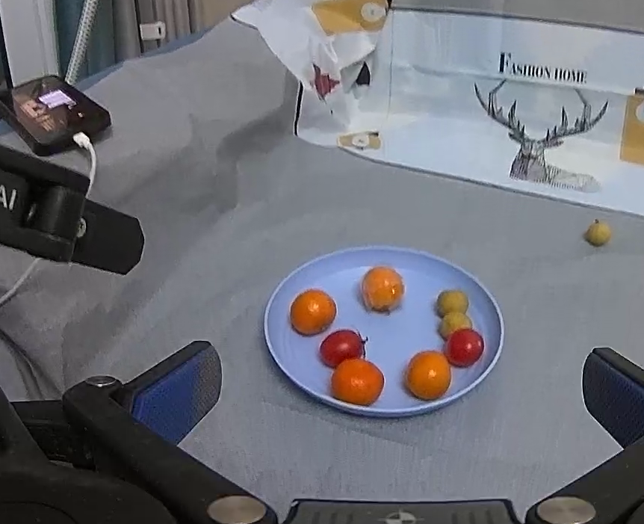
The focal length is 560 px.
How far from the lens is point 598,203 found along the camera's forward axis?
0.616 metres

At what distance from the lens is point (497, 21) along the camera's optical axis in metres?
0.695

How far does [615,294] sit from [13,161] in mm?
517

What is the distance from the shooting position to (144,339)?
473 millimetres

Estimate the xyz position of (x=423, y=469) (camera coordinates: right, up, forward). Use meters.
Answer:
(0.066, -0.143, 0.362)

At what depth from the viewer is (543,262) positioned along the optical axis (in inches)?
21.17

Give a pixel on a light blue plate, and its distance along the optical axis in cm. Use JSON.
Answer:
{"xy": [277, 313], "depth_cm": 47.4}

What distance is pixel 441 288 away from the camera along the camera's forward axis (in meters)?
0.501

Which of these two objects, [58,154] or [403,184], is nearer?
[58,154]

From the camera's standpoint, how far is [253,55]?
0.642 meters

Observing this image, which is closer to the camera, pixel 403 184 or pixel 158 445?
pixel 158 445

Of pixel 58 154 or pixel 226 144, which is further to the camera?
pixel 226 144

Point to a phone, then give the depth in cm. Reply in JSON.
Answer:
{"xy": [54, 114], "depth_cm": 45.8}

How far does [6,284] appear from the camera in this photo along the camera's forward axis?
0.374 meters

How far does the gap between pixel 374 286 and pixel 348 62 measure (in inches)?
16.57

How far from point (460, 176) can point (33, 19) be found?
3.215ft

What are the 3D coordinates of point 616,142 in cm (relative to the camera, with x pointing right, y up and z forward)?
(40.5, 16.3, 68.4)

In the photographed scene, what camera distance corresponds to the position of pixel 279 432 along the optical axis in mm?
393

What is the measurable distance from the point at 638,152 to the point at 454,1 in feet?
1.100
